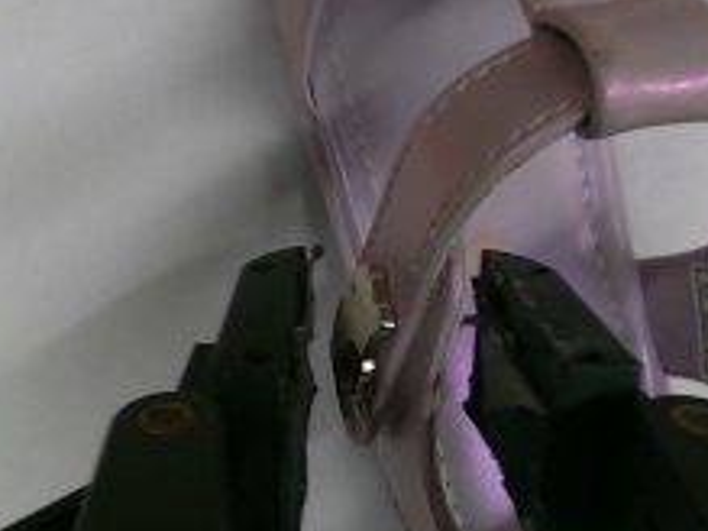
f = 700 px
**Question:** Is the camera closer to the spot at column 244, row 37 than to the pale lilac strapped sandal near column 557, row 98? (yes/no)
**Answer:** no

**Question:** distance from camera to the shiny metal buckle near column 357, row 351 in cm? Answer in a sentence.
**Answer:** The depth is 8 cm.

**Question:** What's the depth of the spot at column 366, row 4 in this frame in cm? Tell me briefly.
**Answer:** Around 12 cm.

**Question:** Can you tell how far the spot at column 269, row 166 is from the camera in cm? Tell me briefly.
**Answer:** Roughly 14 cm.

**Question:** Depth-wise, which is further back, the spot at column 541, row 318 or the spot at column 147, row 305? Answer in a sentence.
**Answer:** The spot at column 147, row 305 is the farther one.

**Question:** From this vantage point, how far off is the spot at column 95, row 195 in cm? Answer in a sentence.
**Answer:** I'd say 14 cm.

